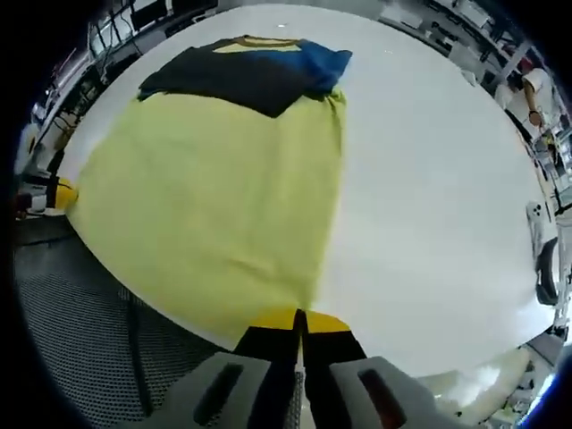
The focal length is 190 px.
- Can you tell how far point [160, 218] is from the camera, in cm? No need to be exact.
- It's roughly 13 centimeters from the lens.
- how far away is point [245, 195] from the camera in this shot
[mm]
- It's roughly 137 millimeters from the lens.
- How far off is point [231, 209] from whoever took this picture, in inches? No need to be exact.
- Maybe 5 inches.
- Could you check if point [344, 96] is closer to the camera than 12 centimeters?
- no
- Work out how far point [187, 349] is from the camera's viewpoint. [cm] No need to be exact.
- It's roughly 11 centimeters from the lens.
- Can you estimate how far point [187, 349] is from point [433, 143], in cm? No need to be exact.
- roughly 33 centimeters
